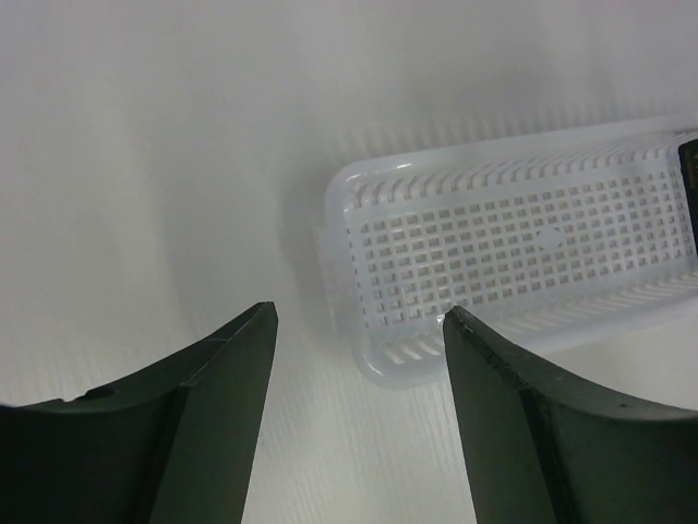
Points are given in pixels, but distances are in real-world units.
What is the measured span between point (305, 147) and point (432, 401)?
0.156 meters

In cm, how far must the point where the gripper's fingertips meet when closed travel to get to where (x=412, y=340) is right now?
9.7

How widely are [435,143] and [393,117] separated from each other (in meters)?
0.029

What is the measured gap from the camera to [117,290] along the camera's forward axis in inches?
8.30

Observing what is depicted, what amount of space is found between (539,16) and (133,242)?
0.900 feet

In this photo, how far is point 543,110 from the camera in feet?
0.856

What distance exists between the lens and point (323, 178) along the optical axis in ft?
0.765

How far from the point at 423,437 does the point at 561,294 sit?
4.64 inches

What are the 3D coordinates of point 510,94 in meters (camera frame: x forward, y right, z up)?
(0.258, 0.095, 0.102)

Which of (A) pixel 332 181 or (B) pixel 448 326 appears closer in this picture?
(B) pixel 448 326

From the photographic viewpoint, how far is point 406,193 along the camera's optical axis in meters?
0.242

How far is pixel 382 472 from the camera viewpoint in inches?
9.06

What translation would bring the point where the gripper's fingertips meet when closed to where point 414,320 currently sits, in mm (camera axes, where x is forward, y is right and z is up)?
(88, 33, -13)

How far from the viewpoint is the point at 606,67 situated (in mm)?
272

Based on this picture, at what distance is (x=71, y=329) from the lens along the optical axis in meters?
0.206

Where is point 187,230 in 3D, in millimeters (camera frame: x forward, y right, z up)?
(218, -86, 16)

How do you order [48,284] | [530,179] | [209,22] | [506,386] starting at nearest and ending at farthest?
[506,386]
[48,284]
[209,22]
[530,179]

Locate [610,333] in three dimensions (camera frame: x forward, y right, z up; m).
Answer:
(0.253, 0.153, -0.042)

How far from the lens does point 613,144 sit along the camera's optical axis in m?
0.269

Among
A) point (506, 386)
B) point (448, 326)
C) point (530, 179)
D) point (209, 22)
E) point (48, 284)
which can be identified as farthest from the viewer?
point (530, 179)

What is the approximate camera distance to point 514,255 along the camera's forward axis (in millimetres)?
251

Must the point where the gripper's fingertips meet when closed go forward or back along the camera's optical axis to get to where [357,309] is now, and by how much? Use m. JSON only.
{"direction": "forward", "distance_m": 0.082}

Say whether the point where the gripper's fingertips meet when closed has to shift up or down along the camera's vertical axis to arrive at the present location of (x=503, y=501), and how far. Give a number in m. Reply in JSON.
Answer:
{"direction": "down", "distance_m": 0.031}

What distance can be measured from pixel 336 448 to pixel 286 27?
0.231 metres

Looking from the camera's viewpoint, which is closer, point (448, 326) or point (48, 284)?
point (448, 326)

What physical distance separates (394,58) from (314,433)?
8.43 inches

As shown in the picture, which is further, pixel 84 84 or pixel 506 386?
pixel 84 84
